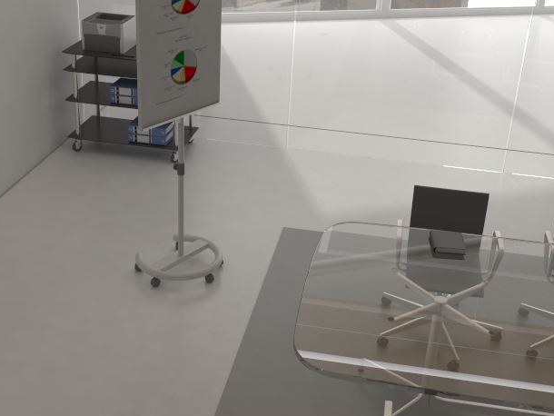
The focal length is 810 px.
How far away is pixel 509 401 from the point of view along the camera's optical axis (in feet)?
9.81

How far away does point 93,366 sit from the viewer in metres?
4.22

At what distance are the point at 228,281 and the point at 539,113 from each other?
3.17 meters

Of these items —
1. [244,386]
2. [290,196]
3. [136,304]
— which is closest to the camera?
[244,386]

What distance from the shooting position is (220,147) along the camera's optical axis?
7.06 meters

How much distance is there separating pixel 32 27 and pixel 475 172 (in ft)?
12.4

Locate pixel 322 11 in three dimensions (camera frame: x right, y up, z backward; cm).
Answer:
(37, 160, -655)

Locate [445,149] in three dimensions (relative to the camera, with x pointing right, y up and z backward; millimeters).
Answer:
(1446, 503, -6875)

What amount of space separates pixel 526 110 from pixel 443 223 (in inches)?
98.0

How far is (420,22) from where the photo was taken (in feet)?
21.2

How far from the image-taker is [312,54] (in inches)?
265

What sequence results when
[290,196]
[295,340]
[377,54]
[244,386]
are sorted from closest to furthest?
[295,340], [244,386], [290,196], [377,54]

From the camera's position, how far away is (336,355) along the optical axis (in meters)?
3.19

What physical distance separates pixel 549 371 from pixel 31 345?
2676mm

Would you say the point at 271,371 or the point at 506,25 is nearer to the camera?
the point at 271,371

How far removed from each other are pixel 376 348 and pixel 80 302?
2168 mm

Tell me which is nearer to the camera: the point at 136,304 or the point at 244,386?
the point at 244,386

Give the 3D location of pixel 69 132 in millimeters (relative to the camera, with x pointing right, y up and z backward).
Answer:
(-1813, 663, -7082)

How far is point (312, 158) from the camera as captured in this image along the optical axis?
6941mm

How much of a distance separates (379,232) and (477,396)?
1.32m

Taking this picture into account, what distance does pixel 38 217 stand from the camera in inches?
224

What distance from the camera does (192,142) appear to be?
7137mm

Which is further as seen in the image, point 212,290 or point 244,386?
point 212,290
